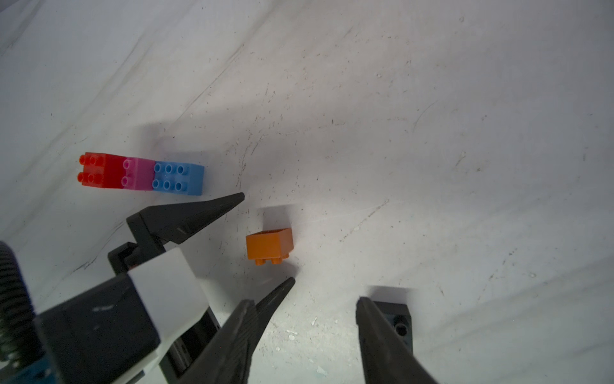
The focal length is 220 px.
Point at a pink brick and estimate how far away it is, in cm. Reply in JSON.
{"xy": [137, 180], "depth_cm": 22.2}
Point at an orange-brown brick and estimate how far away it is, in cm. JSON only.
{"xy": [269, 244], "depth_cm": 18.0}
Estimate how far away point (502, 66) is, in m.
0.166
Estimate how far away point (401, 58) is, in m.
0.189
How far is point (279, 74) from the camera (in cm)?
22.2
